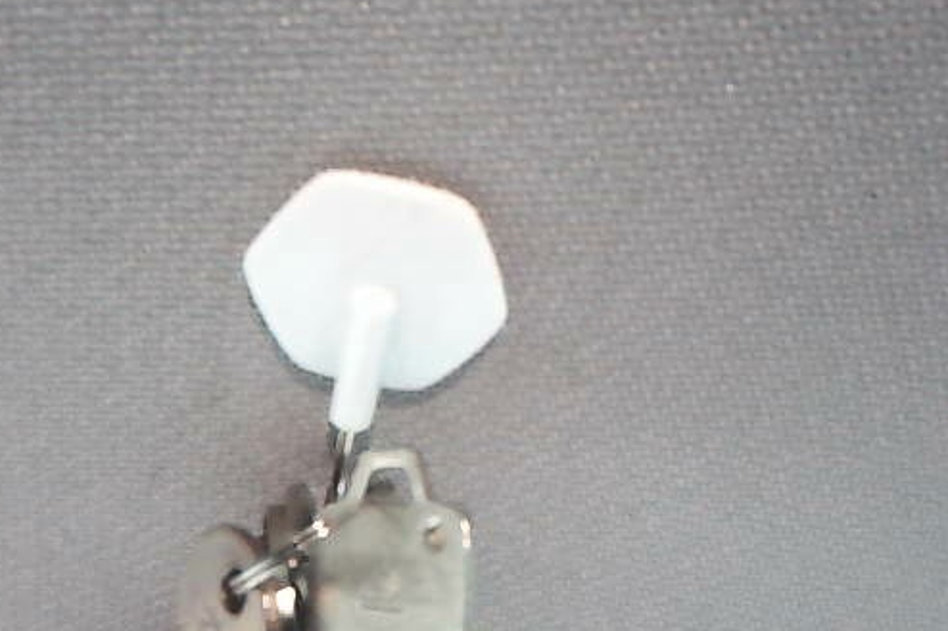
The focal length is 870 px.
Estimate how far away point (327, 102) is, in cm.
10.1
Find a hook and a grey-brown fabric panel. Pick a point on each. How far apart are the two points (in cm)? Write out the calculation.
Hook: at (377, 280), depth ≈ 11.2 cm
Grey-brown fabric panel: at (770, 160), depth ≈ 10.4 cm
Difference across the image ≈ 5.0 cm
Depth difference = 11.2 - 10.4 = 0.8 cm
Total distance = √(difference across the image² + depth difference²) = √(5.0² + 0.8²) = 5.1 cm
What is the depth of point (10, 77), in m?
0.101
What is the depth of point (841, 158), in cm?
10.3
